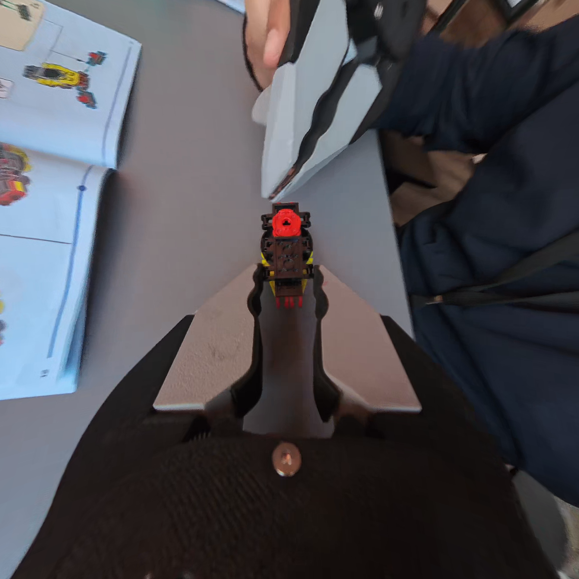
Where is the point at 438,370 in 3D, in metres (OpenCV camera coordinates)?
(0.044, 0.024, 0.073)

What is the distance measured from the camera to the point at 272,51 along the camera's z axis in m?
0.137

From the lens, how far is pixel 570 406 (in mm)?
185

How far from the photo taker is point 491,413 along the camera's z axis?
23.6 cm

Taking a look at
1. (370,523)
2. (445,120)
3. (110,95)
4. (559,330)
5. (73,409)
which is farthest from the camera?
(445,120)

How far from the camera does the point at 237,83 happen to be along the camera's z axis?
233 mm

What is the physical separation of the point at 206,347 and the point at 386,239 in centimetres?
22.9

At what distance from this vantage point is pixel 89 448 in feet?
0.180

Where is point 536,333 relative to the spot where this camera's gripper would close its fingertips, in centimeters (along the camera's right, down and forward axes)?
(20.8, 5.2, 5.3)

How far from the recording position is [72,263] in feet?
0.370

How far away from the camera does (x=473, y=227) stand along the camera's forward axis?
256mm

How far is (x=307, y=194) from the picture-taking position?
0.224 m

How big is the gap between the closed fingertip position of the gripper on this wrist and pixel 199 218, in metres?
0.072

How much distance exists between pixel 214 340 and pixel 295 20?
14.9cm

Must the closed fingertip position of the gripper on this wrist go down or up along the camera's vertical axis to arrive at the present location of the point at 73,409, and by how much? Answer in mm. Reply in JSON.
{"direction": "down", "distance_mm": 68}

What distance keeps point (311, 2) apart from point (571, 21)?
1.036 ft

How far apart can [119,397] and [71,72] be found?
0.714ft

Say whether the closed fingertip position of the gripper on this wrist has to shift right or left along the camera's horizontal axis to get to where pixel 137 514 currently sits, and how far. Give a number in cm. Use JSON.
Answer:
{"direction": "left", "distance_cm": 2.6}

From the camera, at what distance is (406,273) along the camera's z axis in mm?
303

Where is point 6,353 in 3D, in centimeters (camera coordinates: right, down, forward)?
(-11.5, 2.6, 9.8)

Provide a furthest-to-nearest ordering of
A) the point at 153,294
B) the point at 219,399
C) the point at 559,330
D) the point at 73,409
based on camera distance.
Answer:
the point at 559,330 > the point at 153,294 > the point at 73,409 > the point at 219,399

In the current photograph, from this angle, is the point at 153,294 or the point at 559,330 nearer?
the point at 153,294

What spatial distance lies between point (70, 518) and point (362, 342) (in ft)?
0.260

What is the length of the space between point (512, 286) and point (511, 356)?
6.4 centimetres

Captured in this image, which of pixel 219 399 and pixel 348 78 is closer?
pixel 219 399

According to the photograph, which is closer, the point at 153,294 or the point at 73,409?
the point at 73,409

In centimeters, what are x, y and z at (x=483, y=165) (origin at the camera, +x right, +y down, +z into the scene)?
(21.7, -13.9, 27.2)
